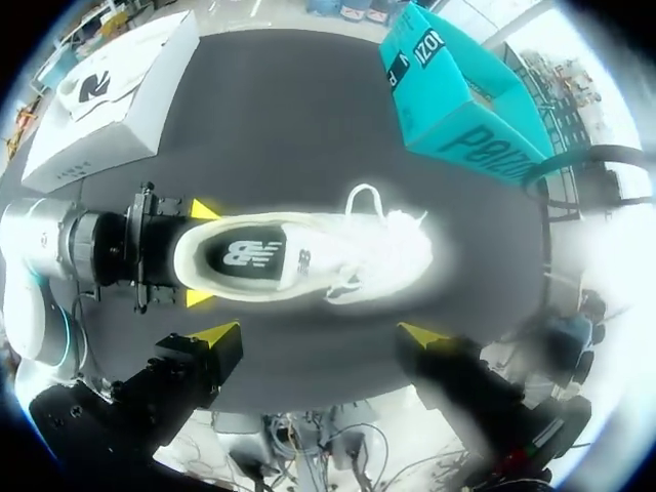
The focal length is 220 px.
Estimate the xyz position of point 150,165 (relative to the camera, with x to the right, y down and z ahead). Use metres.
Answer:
(-0.249, -0.121, 0.225)

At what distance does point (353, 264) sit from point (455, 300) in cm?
26.1

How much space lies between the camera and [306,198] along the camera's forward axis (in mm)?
272

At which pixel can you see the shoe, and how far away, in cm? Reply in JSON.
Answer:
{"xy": [309, 257], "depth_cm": 16.2}

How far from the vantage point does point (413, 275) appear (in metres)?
0.248

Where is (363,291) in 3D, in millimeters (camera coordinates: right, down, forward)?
(47, 48, 235)

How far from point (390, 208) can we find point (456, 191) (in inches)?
6.21

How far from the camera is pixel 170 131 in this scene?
23.0cm

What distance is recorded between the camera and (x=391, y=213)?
0.211 metres

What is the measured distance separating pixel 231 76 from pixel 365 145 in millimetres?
253

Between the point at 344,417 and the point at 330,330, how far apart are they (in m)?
0.856

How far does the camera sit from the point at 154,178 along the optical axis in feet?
0.745

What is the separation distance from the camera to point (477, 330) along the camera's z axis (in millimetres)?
339

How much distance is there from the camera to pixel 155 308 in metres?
0.225

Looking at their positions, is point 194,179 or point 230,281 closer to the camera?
point 230,281

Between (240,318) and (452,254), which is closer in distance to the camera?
(240,318)

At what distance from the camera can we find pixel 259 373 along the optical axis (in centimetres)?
25.3

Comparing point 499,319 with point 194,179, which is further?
point 499,319
